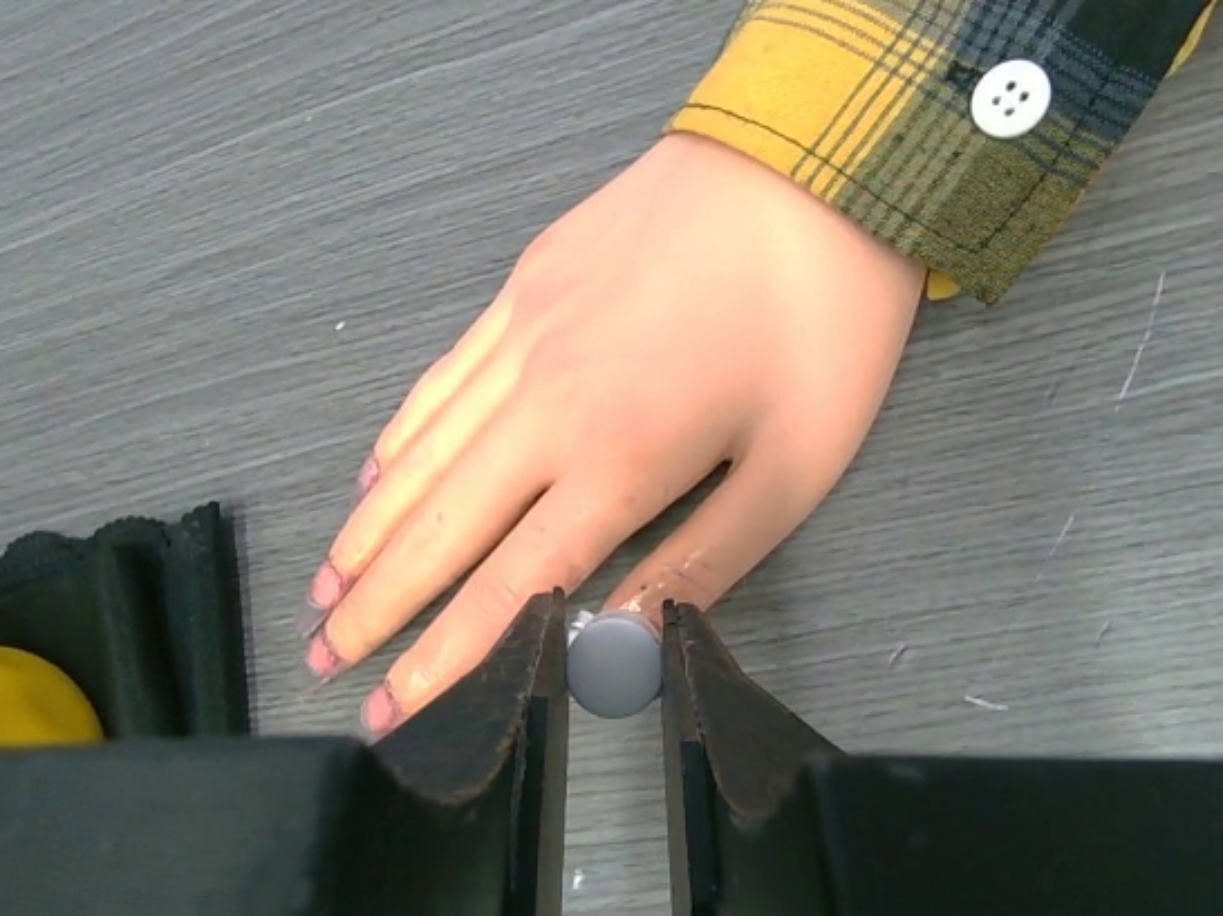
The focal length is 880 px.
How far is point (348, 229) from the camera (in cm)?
23.6
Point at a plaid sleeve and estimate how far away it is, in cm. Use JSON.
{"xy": [841, 83], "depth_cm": 15.8}
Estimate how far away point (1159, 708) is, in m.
0.17
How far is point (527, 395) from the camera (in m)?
0.18
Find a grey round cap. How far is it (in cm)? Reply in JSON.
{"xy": [617, 666], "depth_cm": 12.9}
